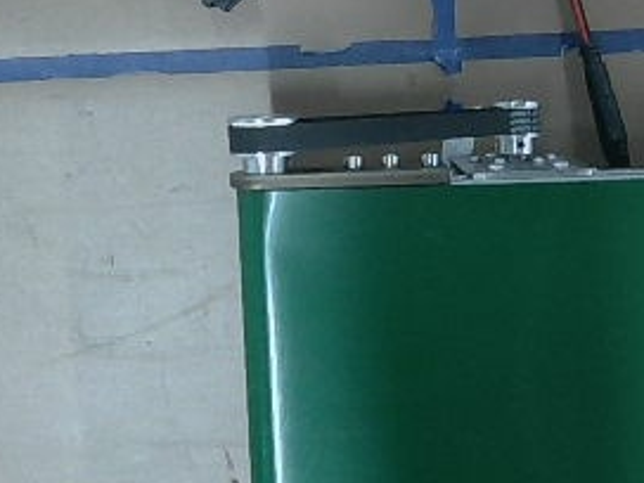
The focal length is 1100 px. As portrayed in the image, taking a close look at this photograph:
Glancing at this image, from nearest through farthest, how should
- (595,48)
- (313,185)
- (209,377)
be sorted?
(313,185) → (595,48) → (209,377)

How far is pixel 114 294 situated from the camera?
0.489 m

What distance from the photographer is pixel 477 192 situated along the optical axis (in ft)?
1.334

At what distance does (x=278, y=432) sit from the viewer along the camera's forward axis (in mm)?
424

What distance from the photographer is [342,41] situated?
468 mm

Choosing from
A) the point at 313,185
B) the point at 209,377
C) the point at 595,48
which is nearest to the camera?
the point at 313,185

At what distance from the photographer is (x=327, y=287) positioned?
413 millimetres

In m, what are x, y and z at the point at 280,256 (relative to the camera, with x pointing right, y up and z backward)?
(-0.015, -0.006, -0.411)

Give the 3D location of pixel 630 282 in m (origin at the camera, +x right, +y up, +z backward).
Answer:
(0.116, -0.016, -0.413)

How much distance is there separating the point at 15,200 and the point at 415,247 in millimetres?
184

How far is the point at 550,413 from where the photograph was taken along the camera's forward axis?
0.422 meters

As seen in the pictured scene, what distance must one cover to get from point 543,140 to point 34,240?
227mm

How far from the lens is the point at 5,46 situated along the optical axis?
468mm

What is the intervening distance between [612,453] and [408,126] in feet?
0.487

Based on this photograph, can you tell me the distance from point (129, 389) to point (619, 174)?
23.6 cm

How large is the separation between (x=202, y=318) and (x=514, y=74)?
0.174 metres

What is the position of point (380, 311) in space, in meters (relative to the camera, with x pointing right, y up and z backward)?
(0.022, -0.026, -0.415)

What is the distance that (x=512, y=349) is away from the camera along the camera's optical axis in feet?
1.371

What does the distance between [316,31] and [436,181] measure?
101mm

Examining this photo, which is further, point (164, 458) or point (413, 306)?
point (164, 458)

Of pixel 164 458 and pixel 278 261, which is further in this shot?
pixel 164 458

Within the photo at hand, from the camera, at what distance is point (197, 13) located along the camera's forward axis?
46.6 cm

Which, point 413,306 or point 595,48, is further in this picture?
point 595,48
